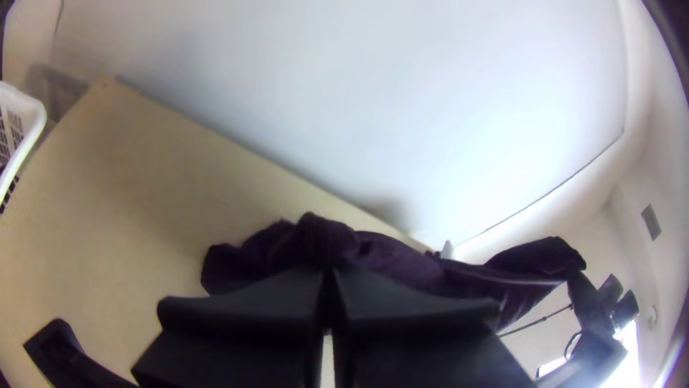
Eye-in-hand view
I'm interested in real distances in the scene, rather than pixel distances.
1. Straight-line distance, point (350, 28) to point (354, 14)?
3.2 cm
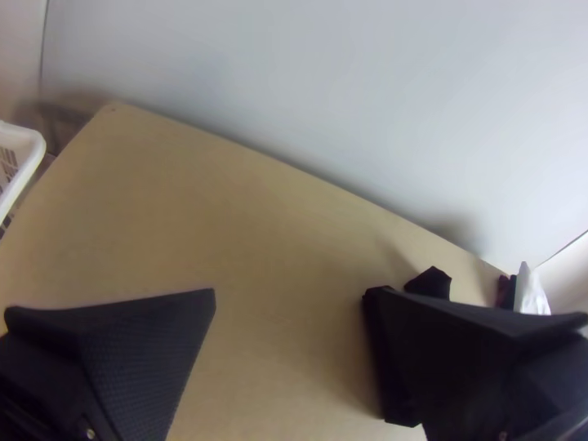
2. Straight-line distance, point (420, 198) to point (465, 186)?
13.0 cm
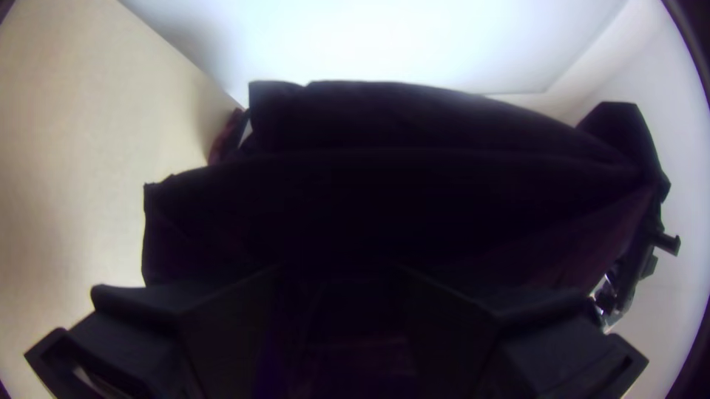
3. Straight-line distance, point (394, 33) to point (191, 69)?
50.0 cm
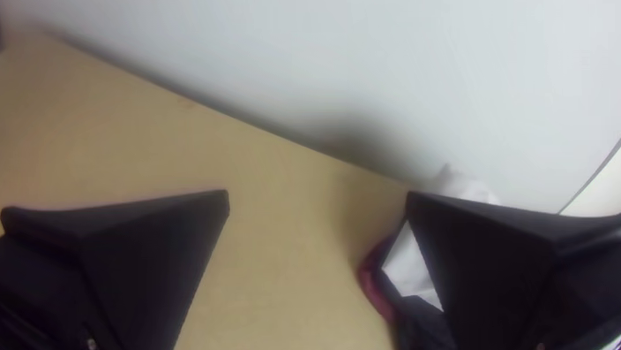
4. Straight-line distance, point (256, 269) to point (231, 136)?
23.1 cm
